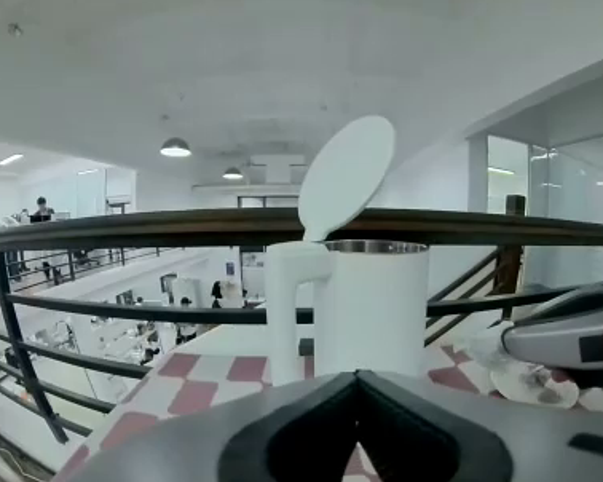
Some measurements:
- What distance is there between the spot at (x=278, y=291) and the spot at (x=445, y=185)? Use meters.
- 3.979 m
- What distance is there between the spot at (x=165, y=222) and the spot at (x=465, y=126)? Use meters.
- 3.230 m
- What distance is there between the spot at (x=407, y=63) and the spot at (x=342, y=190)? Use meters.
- 4.104 m
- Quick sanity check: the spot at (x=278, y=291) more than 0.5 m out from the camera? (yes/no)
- no
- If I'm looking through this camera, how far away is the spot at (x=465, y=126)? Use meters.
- 2.363 m
